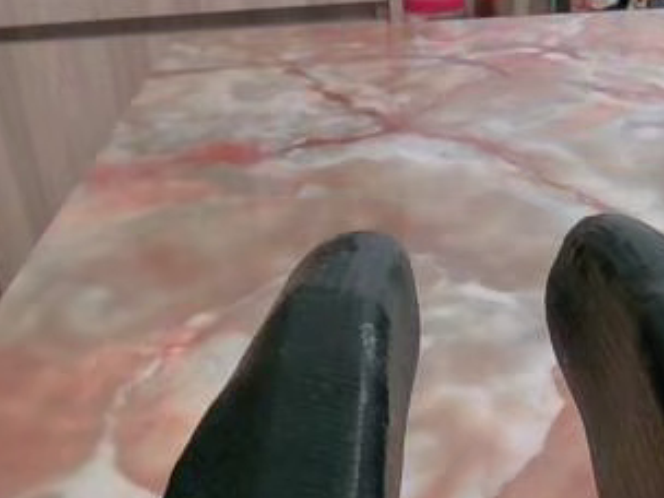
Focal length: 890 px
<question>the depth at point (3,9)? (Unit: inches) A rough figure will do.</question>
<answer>39 inches</answer>
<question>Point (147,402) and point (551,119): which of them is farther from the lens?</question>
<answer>point (551,119)</answer>
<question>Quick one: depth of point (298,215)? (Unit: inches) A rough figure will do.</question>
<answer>19 inches</answer>
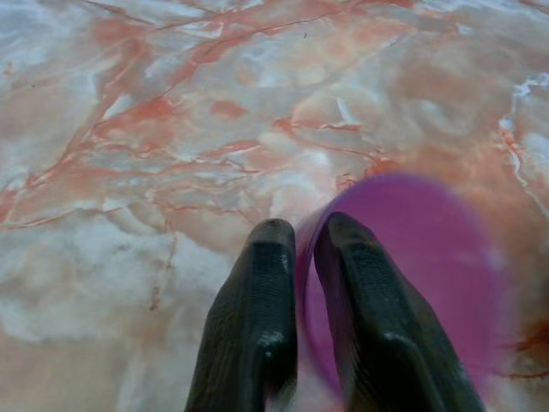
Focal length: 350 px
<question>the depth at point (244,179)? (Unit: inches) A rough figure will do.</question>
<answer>9 inches</answer>
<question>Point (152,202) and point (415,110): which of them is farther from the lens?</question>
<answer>point (415,110)</answer>
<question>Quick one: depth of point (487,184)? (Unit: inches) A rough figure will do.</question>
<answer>9 inches</answer>
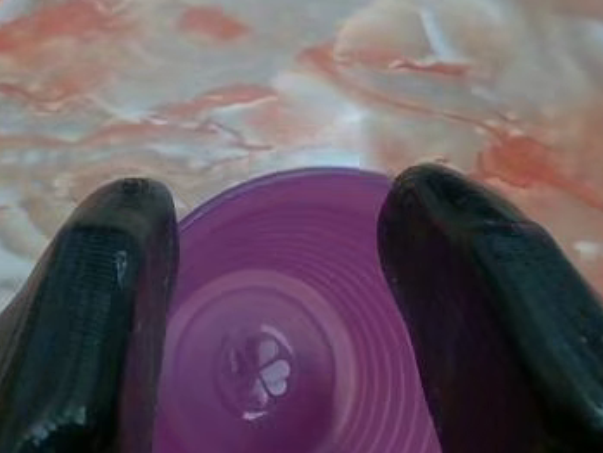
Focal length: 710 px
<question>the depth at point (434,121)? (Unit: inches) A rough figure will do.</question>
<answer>10 inches</answer>
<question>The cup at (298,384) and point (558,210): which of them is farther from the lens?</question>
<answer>point (558,210)</answer>
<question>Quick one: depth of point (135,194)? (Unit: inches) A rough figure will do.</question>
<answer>4 inches</answer>
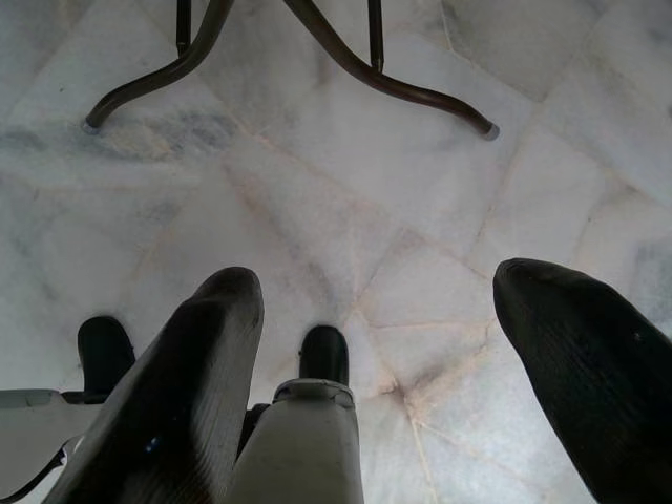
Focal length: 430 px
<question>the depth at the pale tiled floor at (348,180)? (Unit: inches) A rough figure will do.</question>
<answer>26 inches</answer>
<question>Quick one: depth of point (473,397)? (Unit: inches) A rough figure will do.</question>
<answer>25 inches</answer>
